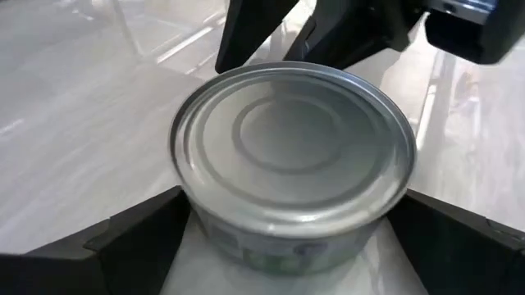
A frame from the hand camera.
- wrist view, how much up or down to line the jaws with the can near (292, 142)?
1. up 3 centimetres 2. down 3 centimetres
- 1
